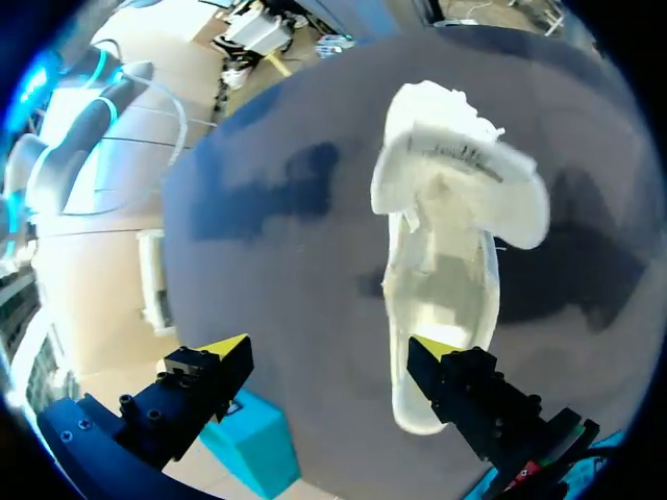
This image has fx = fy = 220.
Query: Is the spot at column 159, row 157 further away from the camera than the spot at column 331, row 177? Reply YES or NO.
Result: YES
Query: What's the camera's distance to the spot at column 245, row 386? I need it in inches.
Result: 16.8 in
Query: In this picture, how far from the camera is the spot at column 214, row 151? I need it in inches.
Result: 16.5 in
